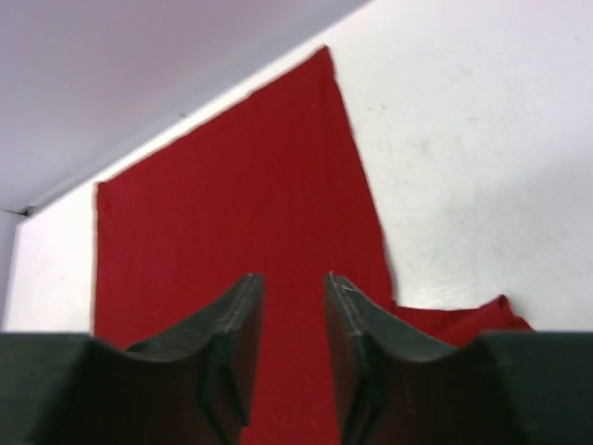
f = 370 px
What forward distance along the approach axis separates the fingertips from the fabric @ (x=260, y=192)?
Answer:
~26.5 cm.
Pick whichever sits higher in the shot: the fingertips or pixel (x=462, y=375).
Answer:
The fingertips.
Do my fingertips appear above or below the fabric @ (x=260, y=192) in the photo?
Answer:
Below.
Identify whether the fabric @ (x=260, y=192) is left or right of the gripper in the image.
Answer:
Left.
